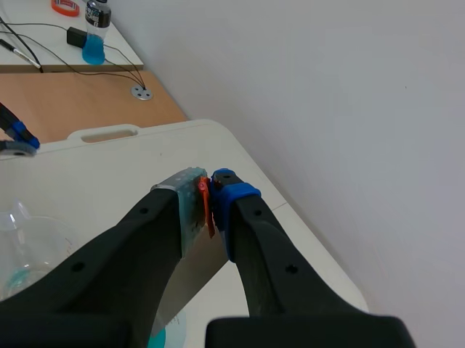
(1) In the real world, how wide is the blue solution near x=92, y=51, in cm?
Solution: 6.2 centimeters
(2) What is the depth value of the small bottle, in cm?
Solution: 81.7 centimeters
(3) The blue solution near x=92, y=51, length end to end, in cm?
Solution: 8.8 centimeters
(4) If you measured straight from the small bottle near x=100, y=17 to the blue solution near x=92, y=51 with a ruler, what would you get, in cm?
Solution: 12.4 centimeters
